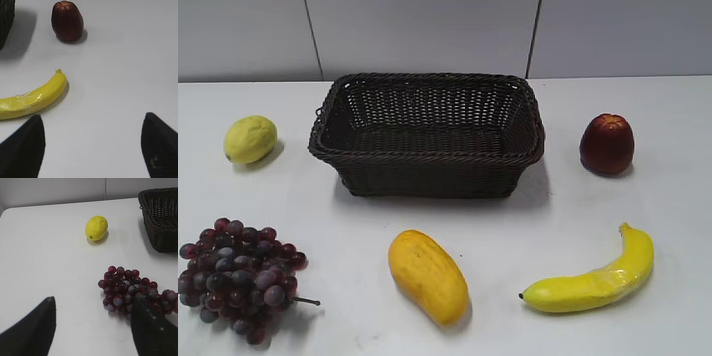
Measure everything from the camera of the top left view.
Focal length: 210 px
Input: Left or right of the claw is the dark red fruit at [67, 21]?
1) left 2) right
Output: 1
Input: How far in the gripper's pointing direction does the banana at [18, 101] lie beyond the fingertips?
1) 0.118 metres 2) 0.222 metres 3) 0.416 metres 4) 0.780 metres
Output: 2
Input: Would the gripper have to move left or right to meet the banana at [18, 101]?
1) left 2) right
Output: 1
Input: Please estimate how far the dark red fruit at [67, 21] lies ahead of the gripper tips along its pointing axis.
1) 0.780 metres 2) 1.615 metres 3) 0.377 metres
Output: 3
